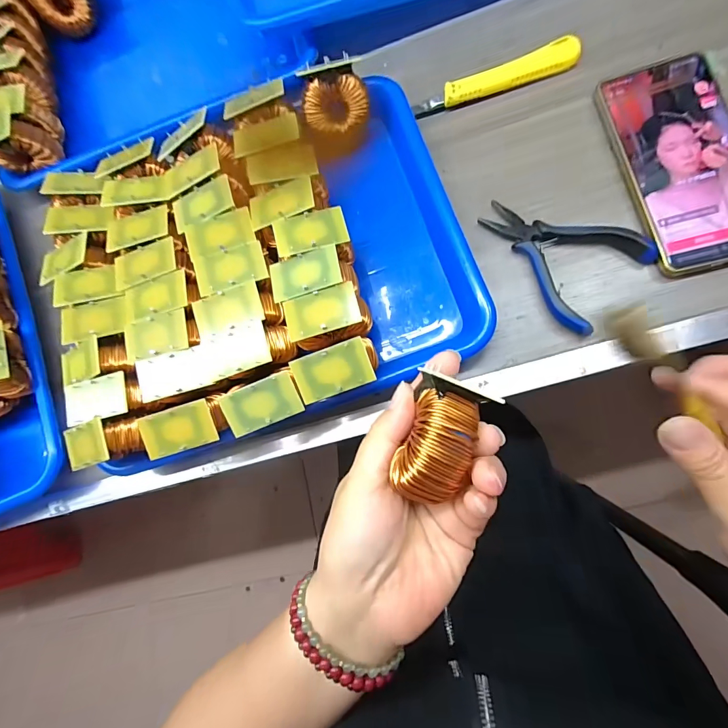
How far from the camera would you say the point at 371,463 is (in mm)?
172

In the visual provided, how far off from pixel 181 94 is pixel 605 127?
1.282 ft

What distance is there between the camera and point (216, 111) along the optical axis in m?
0.301

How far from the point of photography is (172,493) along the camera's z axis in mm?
1403

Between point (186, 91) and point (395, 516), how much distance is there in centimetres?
44.4

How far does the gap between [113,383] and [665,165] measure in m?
0.431

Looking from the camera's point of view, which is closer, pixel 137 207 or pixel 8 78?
pixel 137 207

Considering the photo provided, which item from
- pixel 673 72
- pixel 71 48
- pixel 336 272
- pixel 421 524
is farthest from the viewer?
pixel 71 48

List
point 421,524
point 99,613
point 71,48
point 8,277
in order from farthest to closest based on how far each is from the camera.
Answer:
point 99,613
point 71,48
point 8,277
point 421,524

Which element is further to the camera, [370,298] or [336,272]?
[370,298]

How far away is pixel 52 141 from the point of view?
14.20 inches

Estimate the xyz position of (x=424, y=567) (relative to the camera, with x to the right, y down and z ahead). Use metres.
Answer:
(0.028, 0.094, 0.174)

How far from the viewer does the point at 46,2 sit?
376mm

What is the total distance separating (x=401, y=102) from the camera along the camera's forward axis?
0.303 m

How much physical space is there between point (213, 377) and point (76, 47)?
1.421 feet

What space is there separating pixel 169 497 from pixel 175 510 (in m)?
0.061

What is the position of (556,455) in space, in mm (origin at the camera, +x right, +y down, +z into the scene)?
(339, 162, 665)

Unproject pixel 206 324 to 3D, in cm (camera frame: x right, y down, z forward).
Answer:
(-11.2, -2.8, 26.7)

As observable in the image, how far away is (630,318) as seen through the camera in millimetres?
146

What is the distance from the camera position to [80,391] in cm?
27.3

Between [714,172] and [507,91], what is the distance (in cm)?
16.6

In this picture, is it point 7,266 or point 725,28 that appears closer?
point 725,28

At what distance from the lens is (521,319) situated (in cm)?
28.7
